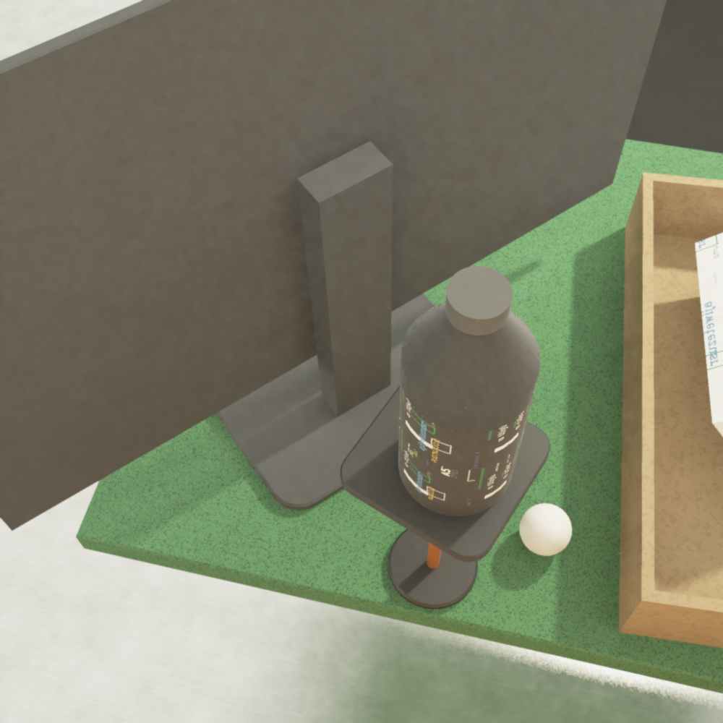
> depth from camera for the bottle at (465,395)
18 inches.
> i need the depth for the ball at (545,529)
28 inches.
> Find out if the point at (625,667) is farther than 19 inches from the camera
Yep.
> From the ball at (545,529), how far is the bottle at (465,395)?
12 inches.
